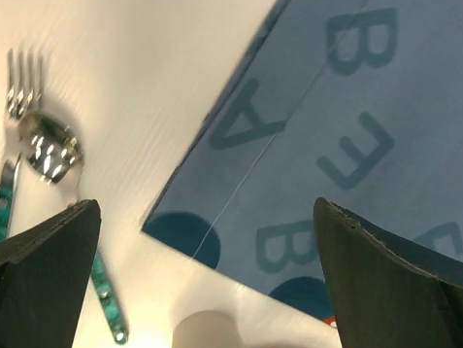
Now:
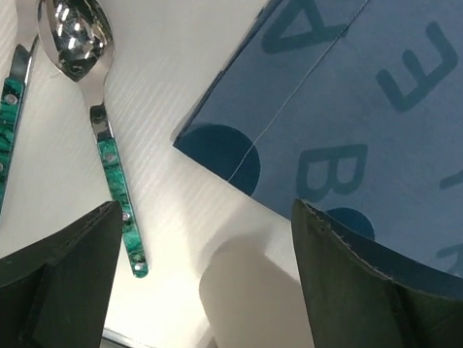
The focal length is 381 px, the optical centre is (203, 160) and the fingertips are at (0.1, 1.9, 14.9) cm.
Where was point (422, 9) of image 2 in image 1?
[351, 102]
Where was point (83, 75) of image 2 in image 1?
[59, 183]
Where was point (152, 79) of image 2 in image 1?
[117, 180]
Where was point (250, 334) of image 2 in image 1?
out of view
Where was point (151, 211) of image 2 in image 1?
[126, 287]
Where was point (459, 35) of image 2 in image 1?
[391, 121]
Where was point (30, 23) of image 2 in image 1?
[15, 142]
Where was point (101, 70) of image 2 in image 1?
[74, 177]
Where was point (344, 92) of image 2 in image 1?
[289, 177]
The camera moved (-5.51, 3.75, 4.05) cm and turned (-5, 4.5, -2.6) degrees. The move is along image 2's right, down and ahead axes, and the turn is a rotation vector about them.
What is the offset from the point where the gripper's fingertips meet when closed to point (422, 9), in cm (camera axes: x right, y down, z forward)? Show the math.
In image 1: (351, 102)
Lens distortion: small
Without the rotation = (351, 102) rotated by (5, -4.5, 2.6) degrees = (323, 76)
Disparity in x = 323 - 422 = -99 px
Pixels from centre = 323 - 203 = 120 px
Depth = (focal length * move right - pixels from centre * move ahead) / disparity = (381 * (-5.51) - 120 * 4.05) / (-99) = (-2099.31 - 486) / (-99) = -2585.31 / (-99) = 26.1 cm
Right of the camera: about 15.3 cm
Down from the camera: about -10.5 cm
From the fingertips = (right, down, depth) - fingertips = (15.3, -10.5, 26.1) - (0.1, 1.9, 14.9) = (15.2, -12.4, 11.2) cm
Is that point where the fingertips would close? no
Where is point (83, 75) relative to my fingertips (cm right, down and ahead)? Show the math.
In image 1: (59, 183)
Lens distortion: small
Without the rotation = (59, 183) rotated by (5, -4.5, 2.6) degrees = (24, 142)
Disparity in y = 142 - 75 = 67 px
Pixels from centre = 142 - 160 = -18 px
Depth = (focal length * move down - pixels from centre * move ahead) / disparity = (381 * 3.75 - (-18) * 4.05) / 67 = (1428.75 - (-72.9)) / 67 = 1501.65 / 67 = 22.4 cm
Right of the camera = (x - centre x) * depth / focal length = (83 - 203) * 22.4 / 381 = -7.1 cm
Down from the camera = (y - centre y) * depth / focal length = (75 - 160) * 22.4 / 381 = -5.0 cm
From the fingertips = (right, down, depth) - fingertips = (-7.1, -5.0, 22.4) - (0.1, 1.9, 14.9) = (-7.2, -6.9, 7.5) cm
Is that point where the fingertips would close? no
